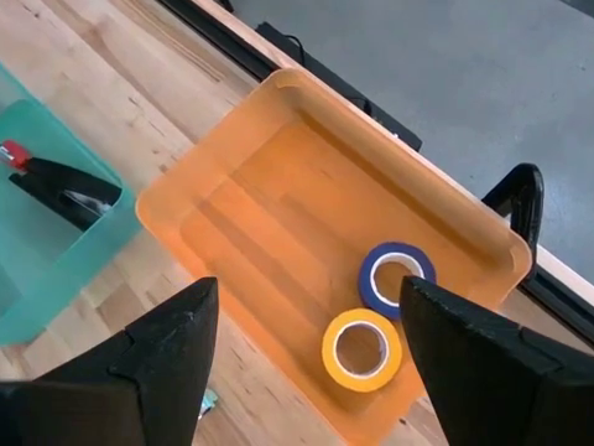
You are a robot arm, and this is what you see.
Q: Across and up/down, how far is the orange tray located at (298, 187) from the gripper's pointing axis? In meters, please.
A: 0.01 m right; 0.05 m down
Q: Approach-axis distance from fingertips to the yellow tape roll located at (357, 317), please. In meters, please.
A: 0.18 m
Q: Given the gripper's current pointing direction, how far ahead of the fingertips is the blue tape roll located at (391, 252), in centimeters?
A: 21 cm
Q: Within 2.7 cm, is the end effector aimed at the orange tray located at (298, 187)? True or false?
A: False
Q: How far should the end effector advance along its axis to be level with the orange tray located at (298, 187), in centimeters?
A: 28 cm
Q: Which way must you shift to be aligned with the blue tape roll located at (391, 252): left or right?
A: Right
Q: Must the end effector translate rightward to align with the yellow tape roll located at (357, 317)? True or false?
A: True
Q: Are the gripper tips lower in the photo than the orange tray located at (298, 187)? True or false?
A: True
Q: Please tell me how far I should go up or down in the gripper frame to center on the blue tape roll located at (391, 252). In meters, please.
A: 0.08 m down
